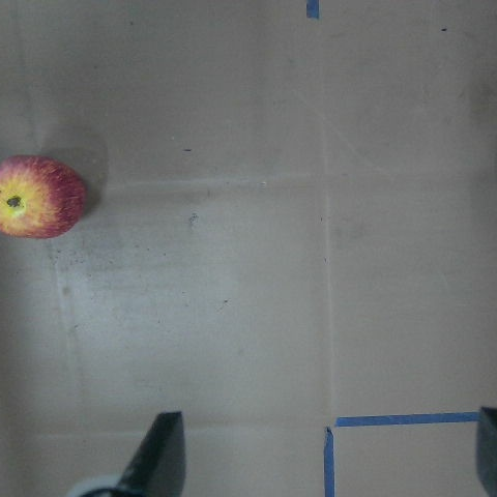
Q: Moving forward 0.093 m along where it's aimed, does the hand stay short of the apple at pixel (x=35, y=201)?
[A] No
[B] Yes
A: B
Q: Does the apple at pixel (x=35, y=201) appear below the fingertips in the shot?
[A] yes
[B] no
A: B
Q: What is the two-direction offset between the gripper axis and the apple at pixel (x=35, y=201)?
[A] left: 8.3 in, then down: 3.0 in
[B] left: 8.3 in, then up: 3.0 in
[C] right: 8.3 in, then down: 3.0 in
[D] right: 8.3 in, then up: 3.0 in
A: B
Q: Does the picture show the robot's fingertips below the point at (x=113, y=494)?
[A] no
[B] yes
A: A
